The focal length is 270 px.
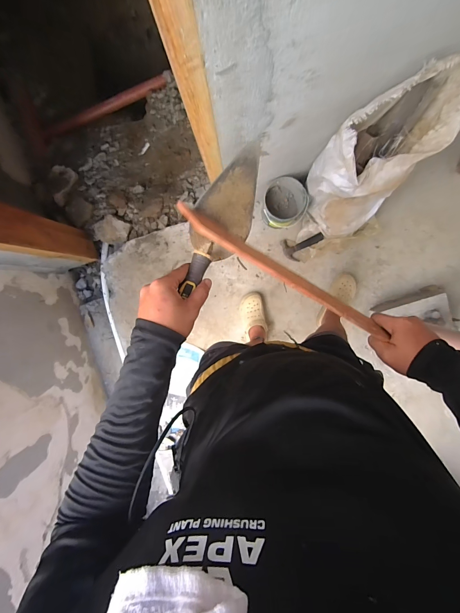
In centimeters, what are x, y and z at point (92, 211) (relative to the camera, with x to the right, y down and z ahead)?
(-68.8, -47.6, 135.4)

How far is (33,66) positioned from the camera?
1309 mm

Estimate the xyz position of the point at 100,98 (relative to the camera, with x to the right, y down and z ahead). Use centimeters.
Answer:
(-70.4, -112.9, 146.8)

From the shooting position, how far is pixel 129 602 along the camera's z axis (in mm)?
157

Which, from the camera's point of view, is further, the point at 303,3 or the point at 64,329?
the point at 64,329

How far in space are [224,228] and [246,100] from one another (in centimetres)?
33.8

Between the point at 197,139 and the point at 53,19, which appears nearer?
the point at 197,139

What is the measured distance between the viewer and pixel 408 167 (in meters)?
0.769

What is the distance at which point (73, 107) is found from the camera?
1.436 m

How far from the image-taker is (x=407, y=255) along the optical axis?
129.0cm

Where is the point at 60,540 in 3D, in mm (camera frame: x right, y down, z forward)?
(-182, 251, 291)

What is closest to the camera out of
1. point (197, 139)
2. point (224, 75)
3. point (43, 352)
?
point (224, 75)

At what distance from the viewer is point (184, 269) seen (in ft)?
1.285

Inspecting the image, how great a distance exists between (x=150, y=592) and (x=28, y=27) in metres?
1.983

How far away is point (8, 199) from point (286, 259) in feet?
4.158

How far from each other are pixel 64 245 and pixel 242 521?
125.3 cm

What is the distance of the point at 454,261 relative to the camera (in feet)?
4.038

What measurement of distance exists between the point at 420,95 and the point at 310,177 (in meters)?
0.424

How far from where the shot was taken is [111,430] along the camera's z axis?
0.324 metres

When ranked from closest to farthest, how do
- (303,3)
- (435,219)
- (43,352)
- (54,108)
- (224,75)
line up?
(303,3) < (224,75) < (43,352) < (435,219) < (54,108)

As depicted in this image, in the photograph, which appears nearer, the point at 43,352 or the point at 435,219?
the point at 43,352

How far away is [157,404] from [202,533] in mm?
183

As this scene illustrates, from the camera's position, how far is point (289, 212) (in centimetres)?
127.6
